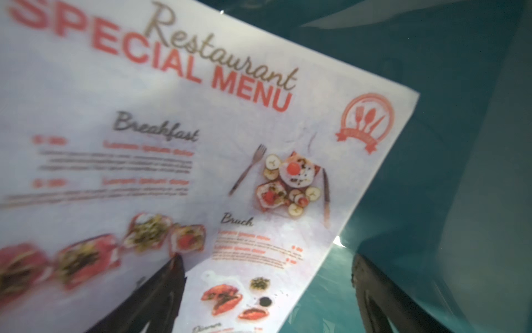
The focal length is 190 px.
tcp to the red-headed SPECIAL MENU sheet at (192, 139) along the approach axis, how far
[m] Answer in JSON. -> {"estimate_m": 0.016}
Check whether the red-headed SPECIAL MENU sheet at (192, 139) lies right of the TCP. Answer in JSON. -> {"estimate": false}
